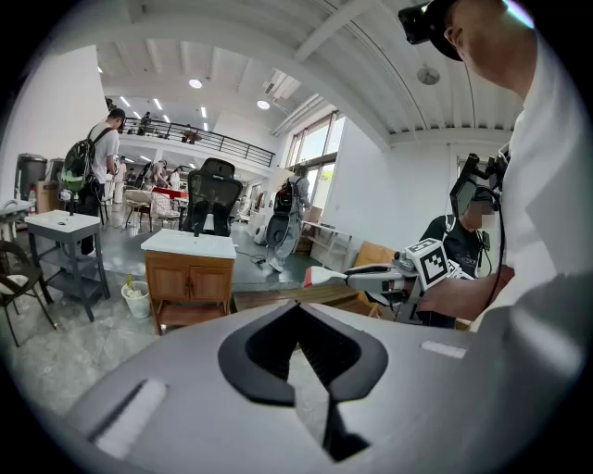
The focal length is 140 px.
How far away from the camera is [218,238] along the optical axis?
1115 millimetres

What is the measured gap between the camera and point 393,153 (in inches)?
74.68

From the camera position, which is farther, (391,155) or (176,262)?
(391,155)

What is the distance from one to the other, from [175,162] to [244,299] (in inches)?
255.89

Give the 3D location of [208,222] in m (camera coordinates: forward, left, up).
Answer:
(1.228, 0.855, 0.120)

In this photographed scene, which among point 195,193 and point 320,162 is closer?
point 195,193

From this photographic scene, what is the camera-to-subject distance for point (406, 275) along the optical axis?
0.193 metres

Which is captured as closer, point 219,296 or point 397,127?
point 219,296

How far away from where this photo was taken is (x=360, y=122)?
1583 mm

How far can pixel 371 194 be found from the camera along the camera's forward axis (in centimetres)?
224.3

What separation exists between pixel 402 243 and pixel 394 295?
2.047 metres

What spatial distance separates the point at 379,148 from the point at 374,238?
1.596 metres

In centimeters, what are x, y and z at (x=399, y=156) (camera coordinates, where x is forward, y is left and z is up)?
(180.3, -169.8, 128.2)

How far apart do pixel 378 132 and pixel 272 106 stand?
5059 millimetres

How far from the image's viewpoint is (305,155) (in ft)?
15.609

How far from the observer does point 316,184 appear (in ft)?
13.053

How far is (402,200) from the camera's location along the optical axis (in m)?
1.786

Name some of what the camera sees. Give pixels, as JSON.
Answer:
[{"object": "squeegee", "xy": [324, 275]}]
